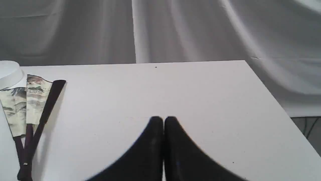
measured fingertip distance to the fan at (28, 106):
43.1 cm
